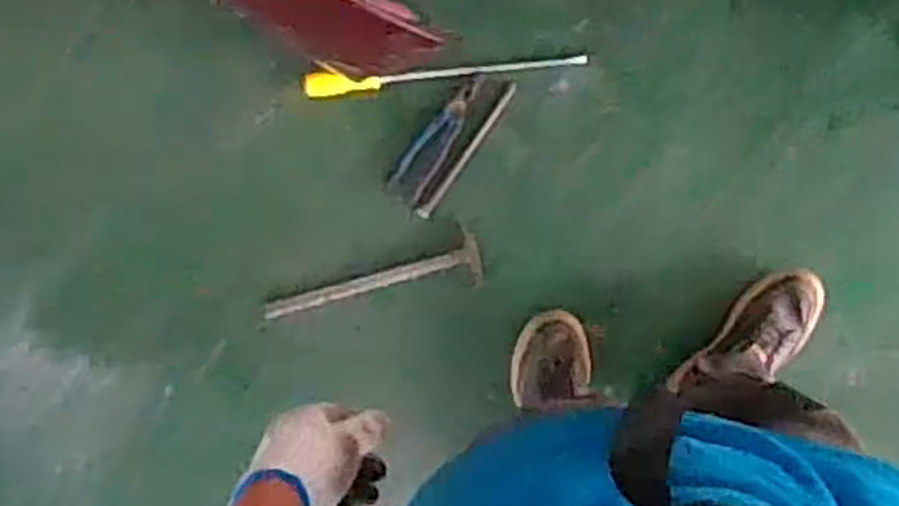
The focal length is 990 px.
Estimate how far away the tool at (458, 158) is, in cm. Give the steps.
Edge pixels: (515, 82), (417, 217)
True size parallel to the image plane ~ 23.8 cm
Apparent size = sqrt((515 - 417)**2 + (217 - 82)**2) = 167 px
Depth = focal length * true size / apparent size = 990 * 23.8 / 167 = 141.1 cm
